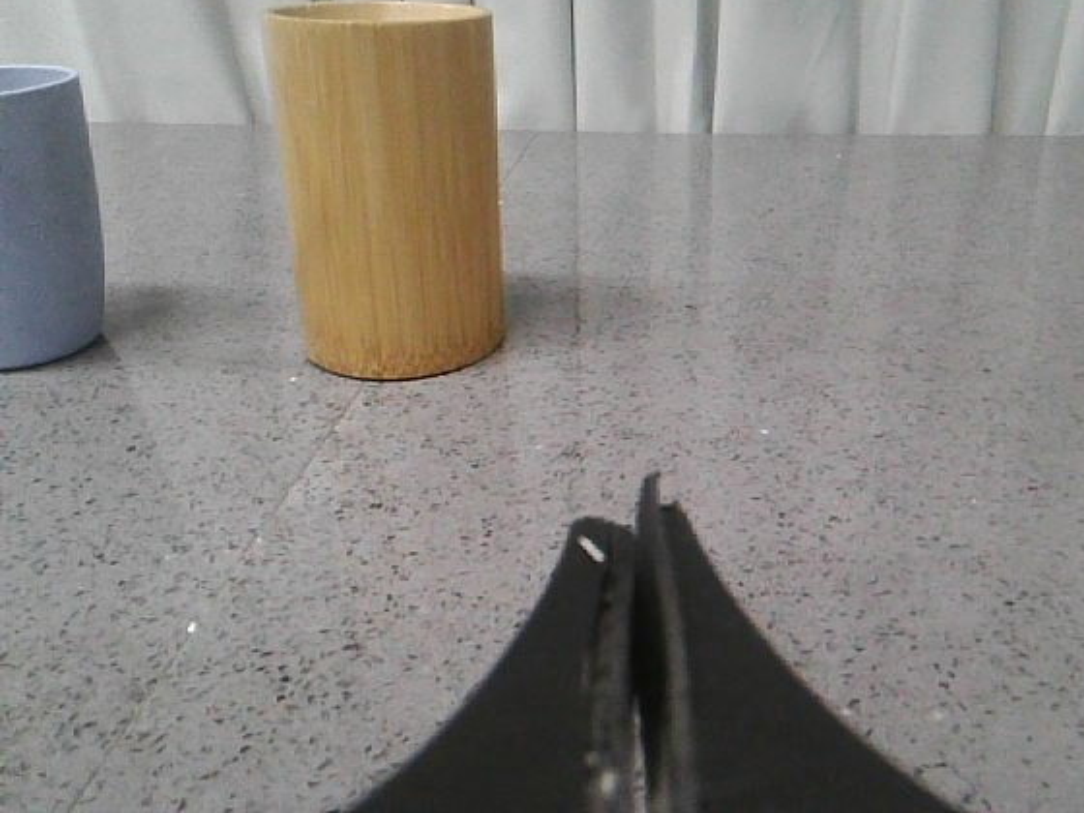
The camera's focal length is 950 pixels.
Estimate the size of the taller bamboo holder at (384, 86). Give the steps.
Actual size ~ 15.1 cm
Edge pixels: (377, 2), (394, 379)
Size in the image = sqrt((394 - 377)**2 + (379 - 2)**2) = 377 px
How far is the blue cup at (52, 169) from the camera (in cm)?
37.3
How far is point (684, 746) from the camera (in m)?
0.068
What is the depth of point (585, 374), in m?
0.369
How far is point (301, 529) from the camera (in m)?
0.277
